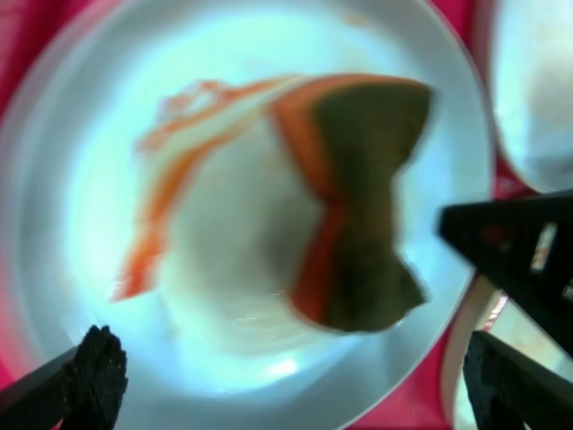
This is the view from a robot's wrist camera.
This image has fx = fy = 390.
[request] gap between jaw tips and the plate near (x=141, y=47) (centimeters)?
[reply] 9.8
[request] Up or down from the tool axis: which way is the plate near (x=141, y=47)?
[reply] up
